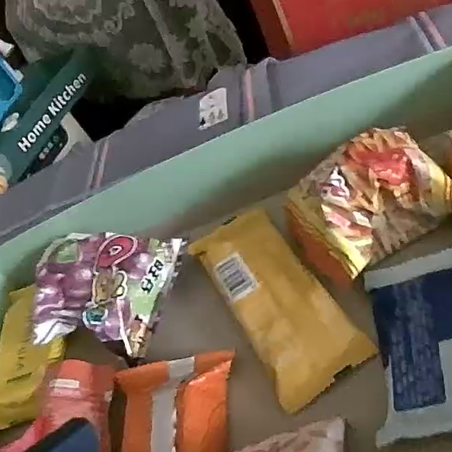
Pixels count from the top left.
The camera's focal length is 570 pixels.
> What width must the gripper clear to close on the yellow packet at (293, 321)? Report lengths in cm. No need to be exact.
5 cm
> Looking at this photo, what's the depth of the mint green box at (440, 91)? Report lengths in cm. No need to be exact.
31 cm
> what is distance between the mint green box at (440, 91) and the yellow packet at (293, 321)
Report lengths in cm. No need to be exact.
16 cm
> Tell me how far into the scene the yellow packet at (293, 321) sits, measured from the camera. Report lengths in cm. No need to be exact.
28 cm
